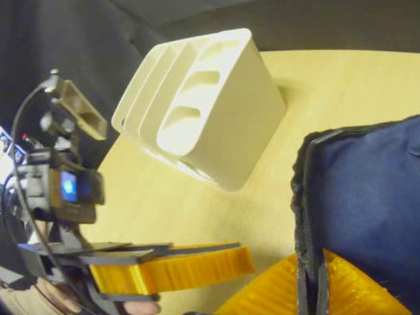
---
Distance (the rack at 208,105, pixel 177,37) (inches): 22.1
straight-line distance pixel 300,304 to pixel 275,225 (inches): 12.1
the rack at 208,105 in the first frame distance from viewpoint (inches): 13.9
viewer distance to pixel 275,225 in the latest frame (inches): 14.9
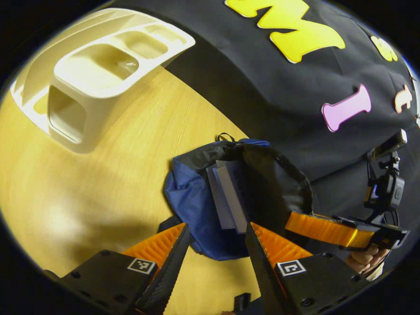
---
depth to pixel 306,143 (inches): 23.6
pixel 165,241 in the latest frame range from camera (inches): 3.8
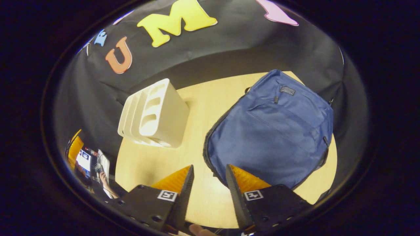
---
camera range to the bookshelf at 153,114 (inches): 13.3
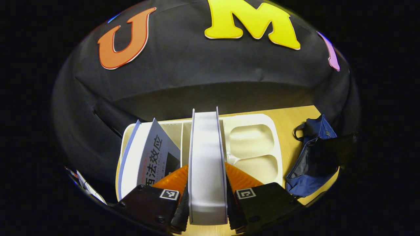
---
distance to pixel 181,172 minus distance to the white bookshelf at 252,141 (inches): -2.5
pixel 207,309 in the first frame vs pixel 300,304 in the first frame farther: pixel 207,309 in the first frame
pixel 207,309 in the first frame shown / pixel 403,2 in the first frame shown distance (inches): 27.3
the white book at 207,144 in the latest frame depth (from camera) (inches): 5.3
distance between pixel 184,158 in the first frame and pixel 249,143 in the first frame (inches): 4.8
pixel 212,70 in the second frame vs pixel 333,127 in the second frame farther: pixel 333,127 in the second frame
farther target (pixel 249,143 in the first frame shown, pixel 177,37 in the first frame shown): pixel 177,37 in the first frame shown
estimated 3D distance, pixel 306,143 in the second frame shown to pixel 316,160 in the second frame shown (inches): 5.9
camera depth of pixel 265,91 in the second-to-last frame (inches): 12.1
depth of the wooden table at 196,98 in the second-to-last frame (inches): 20.2
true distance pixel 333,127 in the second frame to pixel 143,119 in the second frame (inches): 27.9
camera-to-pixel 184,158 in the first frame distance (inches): 14.4
